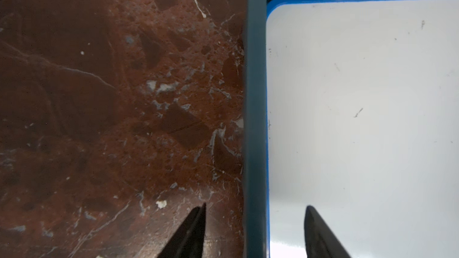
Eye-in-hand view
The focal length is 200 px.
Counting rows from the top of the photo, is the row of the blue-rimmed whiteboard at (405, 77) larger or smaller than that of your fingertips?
Smaller
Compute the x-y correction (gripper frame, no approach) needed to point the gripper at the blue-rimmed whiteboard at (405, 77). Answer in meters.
Right 0.105 meters, up 0.040 meters
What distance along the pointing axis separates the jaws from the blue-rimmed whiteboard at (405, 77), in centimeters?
Around 6.9 centimeters
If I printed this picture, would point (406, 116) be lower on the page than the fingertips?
No
